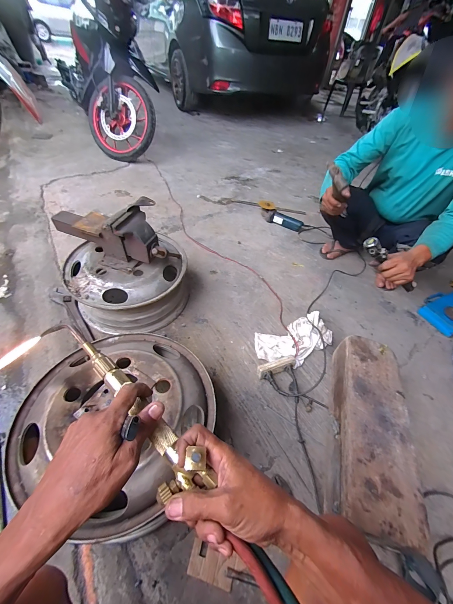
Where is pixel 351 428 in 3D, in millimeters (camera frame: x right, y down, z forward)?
(311, 316, 613)

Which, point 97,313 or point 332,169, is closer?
point 332,169

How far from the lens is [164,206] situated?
1.632m

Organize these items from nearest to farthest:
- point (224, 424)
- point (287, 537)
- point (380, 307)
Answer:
point (287, 537)
point (224, 424)
point (380, 307)

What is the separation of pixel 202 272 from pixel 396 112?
970 millimetres

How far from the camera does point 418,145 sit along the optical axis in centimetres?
89.6

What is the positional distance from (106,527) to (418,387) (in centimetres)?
100.6

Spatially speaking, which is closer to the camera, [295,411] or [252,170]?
[295,411]

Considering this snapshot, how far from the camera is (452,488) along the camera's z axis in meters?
0.686

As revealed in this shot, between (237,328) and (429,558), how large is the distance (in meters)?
0.763

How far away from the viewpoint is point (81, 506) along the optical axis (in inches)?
8.87

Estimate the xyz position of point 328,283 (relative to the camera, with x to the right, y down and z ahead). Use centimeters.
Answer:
(48.8, -8.9, 117.9)

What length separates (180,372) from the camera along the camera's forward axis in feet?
2.043

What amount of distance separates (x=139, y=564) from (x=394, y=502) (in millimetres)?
564

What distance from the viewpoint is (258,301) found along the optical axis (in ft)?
3.569

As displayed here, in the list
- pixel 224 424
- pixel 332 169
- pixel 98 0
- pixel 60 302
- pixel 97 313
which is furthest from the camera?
pixel 98 0

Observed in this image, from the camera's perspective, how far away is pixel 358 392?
674 millimetres

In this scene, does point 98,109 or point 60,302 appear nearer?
point 60,302

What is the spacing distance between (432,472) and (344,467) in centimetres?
35.4

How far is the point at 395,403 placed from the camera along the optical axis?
66.5 centimetres

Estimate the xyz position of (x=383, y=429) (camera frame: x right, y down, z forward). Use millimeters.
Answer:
(389, 315, 610)

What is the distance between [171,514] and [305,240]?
55.84 inches

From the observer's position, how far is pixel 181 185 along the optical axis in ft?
6.129
